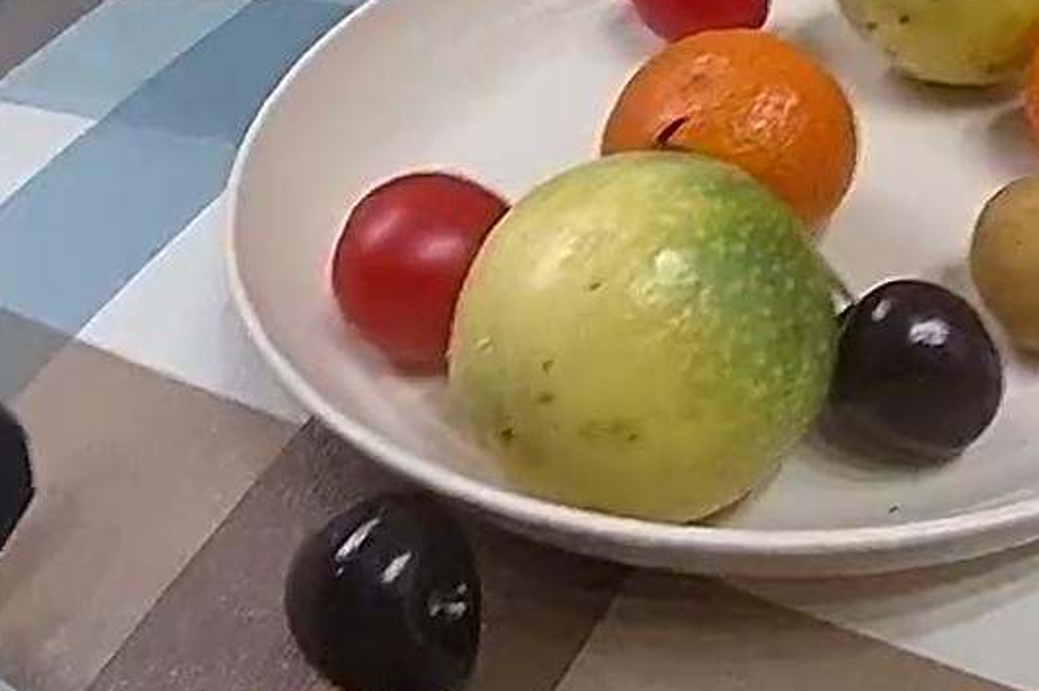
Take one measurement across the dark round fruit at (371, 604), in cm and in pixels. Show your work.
True size: about 2.5 cm
Edge pixels: (286, 604), (482, 604)
Apparent size = 482 - 286 = 196 px
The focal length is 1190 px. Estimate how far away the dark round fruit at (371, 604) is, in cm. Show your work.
Distance from the camera = focal length * true size / apparent size = 1190 * 2.5 / 196 = 15.2 cm
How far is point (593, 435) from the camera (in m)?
0.138
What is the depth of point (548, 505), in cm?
14.7
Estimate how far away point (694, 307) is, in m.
0.135
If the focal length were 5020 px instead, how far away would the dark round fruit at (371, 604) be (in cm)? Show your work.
Distance from the camera = focal length * true size / apparent size = 5020 * 2.5 / 196 = 64.0 cm
